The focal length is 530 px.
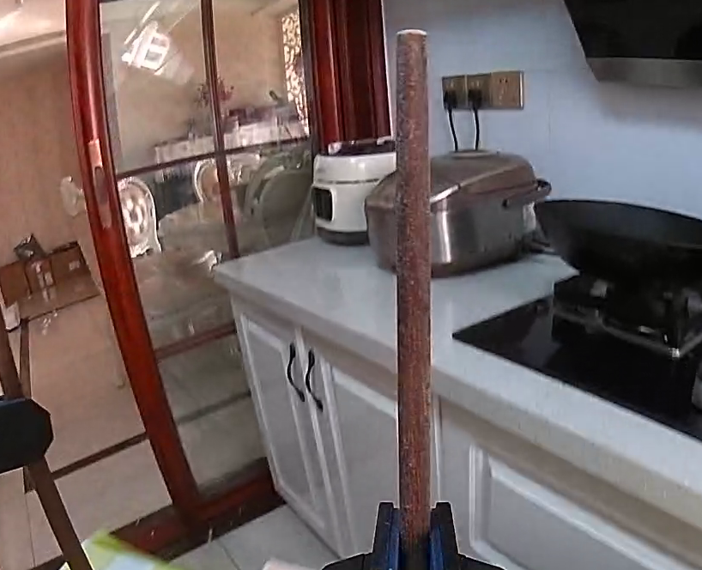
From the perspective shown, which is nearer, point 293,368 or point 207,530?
point 293,368

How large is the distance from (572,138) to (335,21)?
0.814 m

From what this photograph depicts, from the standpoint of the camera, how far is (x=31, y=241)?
4923mm

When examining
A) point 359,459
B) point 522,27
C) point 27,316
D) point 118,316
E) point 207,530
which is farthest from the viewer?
point 27,316

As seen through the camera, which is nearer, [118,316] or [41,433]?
[41,433]

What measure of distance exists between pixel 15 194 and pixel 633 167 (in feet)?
18.243

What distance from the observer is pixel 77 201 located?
2069 millimetres

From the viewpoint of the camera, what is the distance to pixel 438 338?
712 millimetres

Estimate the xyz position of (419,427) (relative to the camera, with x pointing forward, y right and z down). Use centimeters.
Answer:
(10.0, 1.3, 2.8)

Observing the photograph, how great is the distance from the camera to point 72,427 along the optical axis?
227.1 centimetres

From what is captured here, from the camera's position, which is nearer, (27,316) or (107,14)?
(107,14)

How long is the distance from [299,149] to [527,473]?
122.8 cm

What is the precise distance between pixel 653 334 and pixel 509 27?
0.827 metres

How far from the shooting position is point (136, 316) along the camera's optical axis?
131.0cm

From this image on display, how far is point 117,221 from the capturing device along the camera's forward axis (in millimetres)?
1244

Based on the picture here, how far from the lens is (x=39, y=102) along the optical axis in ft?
15.015

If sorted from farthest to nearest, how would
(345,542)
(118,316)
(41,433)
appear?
(118,316) > (345,542) > (41,433)

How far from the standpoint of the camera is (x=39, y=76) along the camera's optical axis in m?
4.464

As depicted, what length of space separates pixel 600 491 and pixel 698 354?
24.8 cm

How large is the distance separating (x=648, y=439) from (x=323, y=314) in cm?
55.4

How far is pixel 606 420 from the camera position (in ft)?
1.568

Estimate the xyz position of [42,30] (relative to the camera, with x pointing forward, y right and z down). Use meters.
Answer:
(3.857, -2.833, -2.470)

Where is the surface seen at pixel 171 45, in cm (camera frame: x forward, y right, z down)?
(126.5, -48.5, -65.6)
